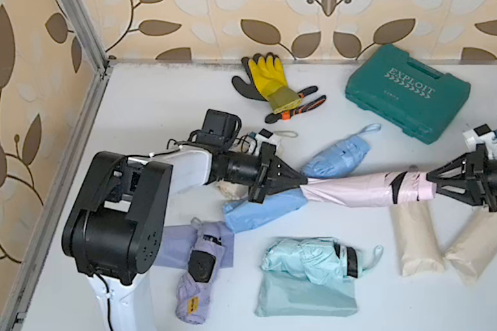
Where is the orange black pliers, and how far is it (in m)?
(272, 117), 1.106 m
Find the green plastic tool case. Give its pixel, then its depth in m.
(387, 83), 1.125 m
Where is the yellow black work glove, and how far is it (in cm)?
(265, 79), 115.9 cm
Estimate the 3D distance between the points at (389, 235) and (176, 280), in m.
0.409
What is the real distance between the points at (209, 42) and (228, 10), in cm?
11.7
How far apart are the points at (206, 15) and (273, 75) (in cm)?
21.9
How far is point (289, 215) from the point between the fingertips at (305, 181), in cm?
10.3
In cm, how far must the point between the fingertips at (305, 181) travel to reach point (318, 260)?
14.4
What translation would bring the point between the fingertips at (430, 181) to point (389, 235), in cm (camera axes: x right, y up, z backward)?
-4.9, -12.3, -11.2
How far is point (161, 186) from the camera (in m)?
0.547
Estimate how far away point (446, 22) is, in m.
1.178
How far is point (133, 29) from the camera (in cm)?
119.4
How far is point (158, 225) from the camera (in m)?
0.558
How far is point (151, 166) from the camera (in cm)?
55.5
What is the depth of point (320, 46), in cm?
123.2
